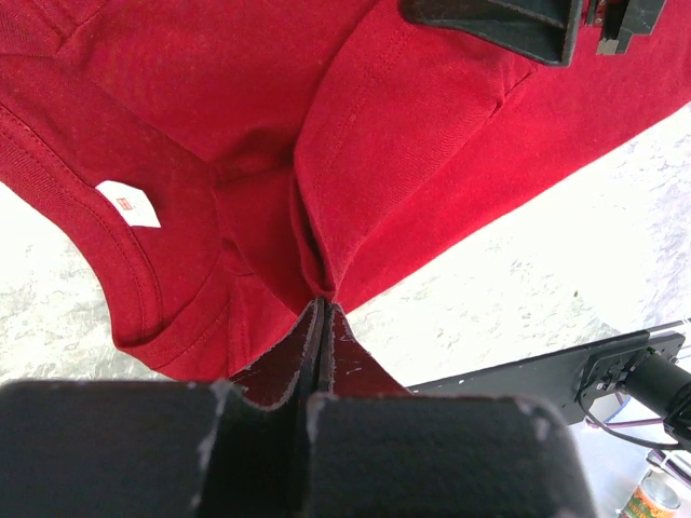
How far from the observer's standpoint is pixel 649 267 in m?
0.461

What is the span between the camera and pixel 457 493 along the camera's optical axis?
29mm

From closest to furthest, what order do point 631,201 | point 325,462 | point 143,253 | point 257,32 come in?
point 325,462 → point 257,32 → point 143,253 → point 631,201

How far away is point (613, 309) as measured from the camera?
468mm

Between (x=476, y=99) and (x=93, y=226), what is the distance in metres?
0.208

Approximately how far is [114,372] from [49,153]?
0.418ft

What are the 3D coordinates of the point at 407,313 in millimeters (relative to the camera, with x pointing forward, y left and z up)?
(326, -49, -40)

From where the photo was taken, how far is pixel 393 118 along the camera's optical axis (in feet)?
0.707

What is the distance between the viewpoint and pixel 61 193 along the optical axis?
0.188 meters

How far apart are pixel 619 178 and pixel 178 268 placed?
368mm

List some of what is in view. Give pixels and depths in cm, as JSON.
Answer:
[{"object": "white neck label", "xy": [127, 203], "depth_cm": 20.0}]

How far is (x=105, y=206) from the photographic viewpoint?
198mm

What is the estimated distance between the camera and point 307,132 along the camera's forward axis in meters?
0.197

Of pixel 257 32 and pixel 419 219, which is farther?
pixel 419 219

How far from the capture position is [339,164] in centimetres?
20.7

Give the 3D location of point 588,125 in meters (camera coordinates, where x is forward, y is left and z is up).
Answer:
(0.315, -0.185, 0.103)

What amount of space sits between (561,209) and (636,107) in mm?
95

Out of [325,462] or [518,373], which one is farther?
[518,373]
